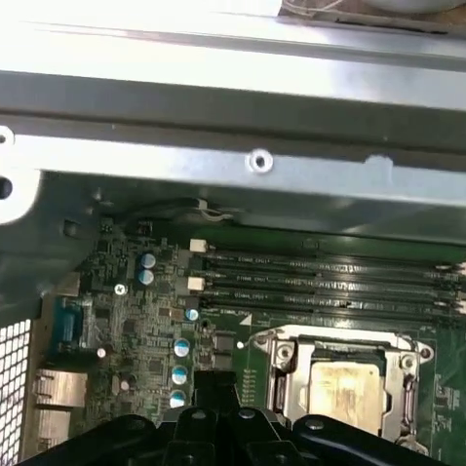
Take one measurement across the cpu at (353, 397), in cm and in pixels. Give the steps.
True size ~ 4.1 cm
Edge pixels: (309, 393), (383, 400)
Apparent size = sqrt((383 - 309)**2 + (400 - 393)**2) = 74 px
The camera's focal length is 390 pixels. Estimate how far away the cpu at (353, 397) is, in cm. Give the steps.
Depth = focal length * true size / apparent size = 390 * 4.1 / 74 = 21.6 cm
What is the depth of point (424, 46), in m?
0.253
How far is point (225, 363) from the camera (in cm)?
21.2
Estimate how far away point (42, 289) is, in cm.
14.9
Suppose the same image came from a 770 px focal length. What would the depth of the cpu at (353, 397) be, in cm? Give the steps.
Depth = focal length * true size / apparent size = 770 * 4.1 / 74 = 42.7 cm
